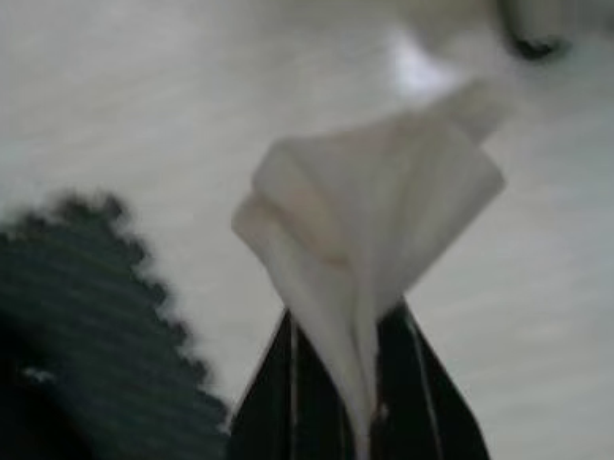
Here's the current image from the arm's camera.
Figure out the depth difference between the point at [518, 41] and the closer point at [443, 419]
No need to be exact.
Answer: 0.41 m
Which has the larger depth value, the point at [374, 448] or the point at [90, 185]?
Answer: the point at [90, 185]
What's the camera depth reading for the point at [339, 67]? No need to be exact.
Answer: 0.53 m
